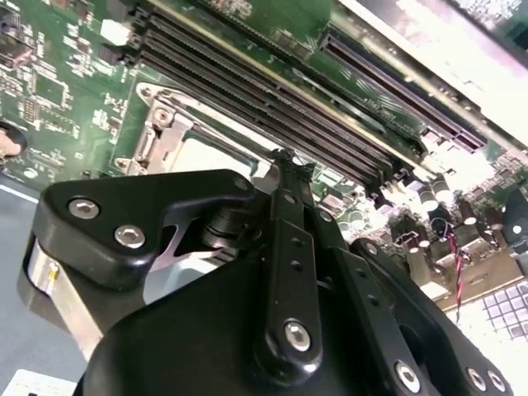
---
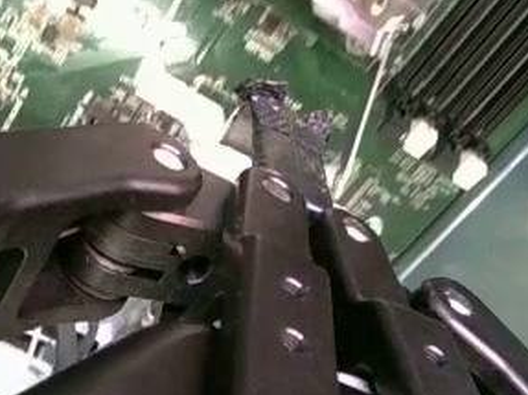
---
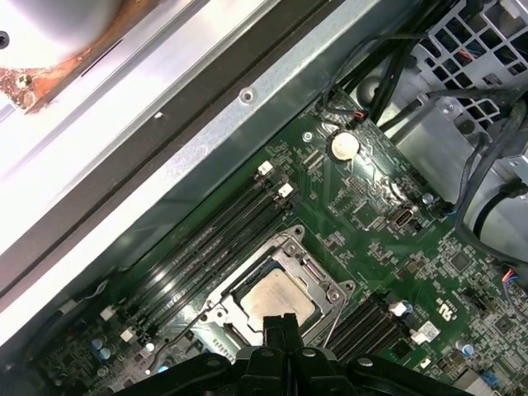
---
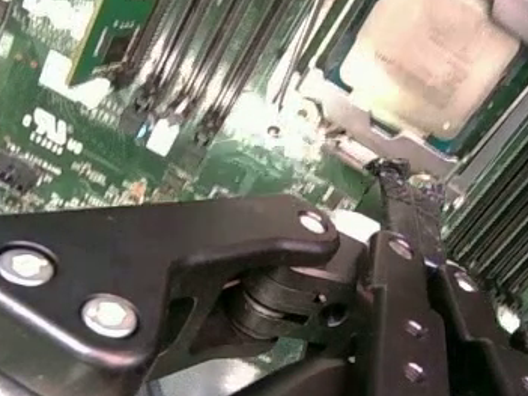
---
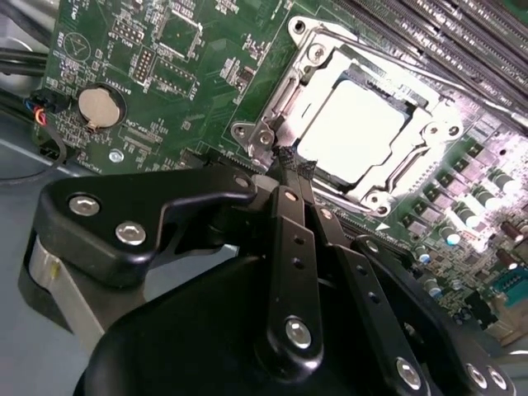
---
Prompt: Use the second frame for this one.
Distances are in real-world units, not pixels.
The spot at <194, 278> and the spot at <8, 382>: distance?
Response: 0.098 meters

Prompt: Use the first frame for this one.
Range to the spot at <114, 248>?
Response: 0.068 meters

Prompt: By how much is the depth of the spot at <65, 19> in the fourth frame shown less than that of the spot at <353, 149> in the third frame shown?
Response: 0.038 meters

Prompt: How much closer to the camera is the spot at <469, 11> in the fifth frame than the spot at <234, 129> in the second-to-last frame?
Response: 0.067 meters

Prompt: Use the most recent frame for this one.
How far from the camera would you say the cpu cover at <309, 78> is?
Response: 0.151 meters

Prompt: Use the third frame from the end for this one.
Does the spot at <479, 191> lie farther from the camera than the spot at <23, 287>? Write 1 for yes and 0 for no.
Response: 1

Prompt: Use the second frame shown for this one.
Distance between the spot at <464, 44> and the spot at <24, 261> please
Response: 0.168 meters

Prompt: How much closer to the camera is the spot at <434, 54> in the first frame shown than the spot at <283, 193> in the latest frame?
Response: 0.049 meters

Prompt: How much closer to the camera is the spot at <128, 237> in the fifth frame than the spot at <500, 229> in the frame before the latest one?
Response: 0.132 meters

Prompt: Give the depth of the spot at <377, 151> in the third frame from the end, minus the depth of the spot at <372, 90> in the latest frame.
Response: 0.090 meters

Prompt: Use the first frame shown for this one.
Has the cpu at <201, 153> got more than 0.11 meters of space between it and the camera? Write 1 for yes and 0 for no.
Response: 1

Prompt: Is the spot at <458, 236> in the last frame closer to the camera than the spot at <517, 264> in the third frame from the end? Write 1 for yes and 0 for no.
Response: 1

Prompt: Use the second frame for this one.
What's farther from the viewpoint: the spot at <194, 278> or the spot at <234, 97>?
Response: the spot at <234, 97>

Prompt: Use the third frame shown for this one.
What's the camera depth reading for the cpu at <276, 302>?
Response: 0.232 meters

